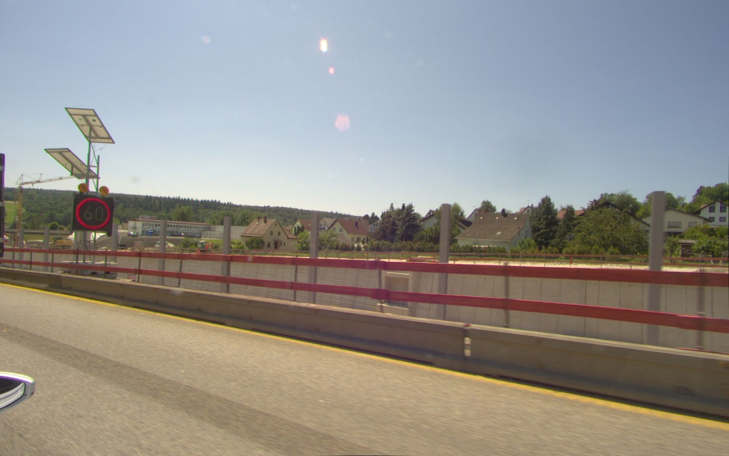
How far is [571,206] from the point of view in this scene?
6578cm

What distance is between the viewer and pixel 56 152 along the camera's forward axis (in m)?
15.2

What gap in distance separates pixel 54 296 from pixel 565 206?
71.8 metres

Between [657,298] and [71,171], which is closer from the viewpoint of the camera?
[657,298]

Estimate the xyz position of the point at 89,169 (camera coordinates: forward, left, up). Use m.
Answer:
(14.93, 11.02, 2.53)

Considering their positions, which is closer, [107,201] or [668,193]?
[668,193]

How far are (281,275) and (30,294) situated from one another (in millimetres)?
33618

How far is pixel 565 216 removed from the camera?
216 feet

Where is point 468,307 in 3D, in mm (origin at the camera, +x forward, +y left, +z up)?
(31508, -8767, -5871)

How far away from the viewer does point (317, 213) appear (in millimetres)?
13657

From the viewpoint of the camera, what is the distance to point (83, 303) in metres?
8.81

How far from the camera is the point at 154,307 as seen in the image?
26.1 ft

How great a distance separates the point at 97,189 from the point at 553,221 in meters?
71.5

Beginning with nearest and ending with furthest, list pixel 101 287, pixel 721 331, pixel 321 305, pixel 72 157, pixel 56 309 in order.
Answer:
pixel 56 309, pixel 101 287, pixel 72 157, pixel 721 331, pixel 321 305

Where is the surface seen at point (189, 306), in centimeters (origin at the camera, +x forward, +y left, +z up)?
(743, 350, -137)

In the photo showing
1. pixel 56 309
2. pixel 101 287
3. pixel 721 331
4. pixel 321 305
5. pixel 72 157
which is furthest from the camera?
pixel 321 305

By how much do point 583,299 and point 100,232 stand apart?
29.9 metres

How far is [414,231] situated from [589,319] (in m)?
53.2

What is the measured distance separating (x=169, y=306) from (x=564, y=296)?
2809 centimetres

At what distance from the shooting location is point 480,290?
103 ft

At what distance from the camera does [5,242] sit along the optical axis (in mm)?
11035

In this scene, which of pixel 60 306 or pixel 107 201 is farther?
pixel 107 201

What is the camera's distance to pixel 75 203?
14.5 meters
